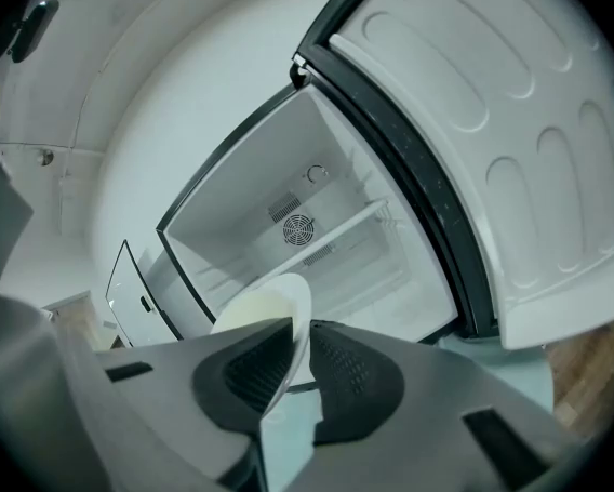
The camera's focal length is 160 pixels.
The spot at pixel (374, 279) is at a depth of 420 mm.
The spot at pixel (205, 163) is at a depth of 219 mm.
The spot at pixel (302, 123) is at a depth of 230 mm.
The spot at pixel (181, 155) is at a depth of 732 mm.
